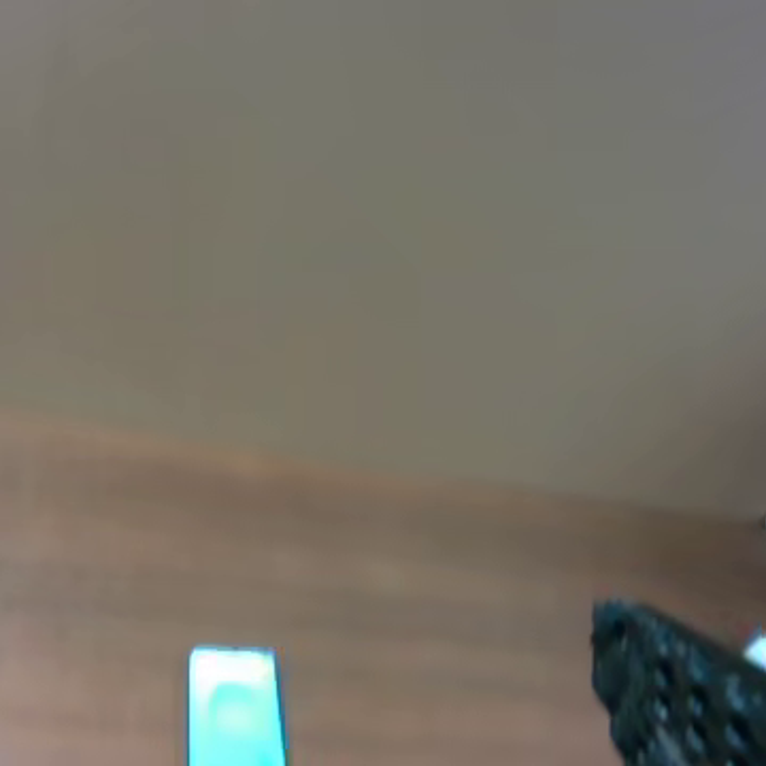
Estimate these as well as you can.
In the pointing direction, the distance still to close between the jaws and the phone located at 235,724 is 26 centimeters.
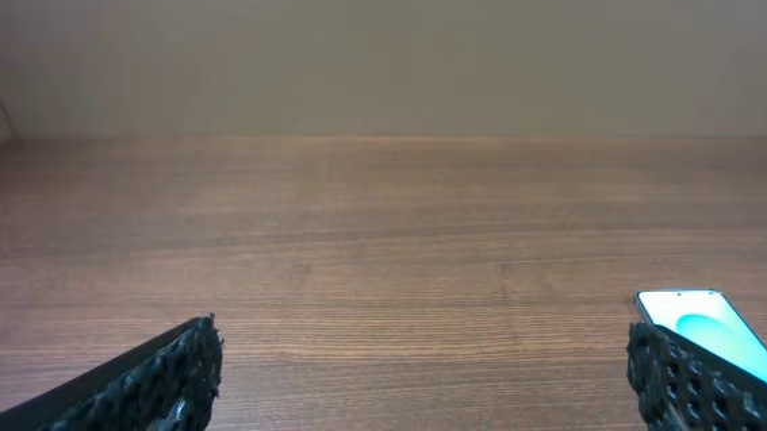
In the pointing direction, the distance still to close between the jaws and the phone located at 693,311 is 18 centimeters.
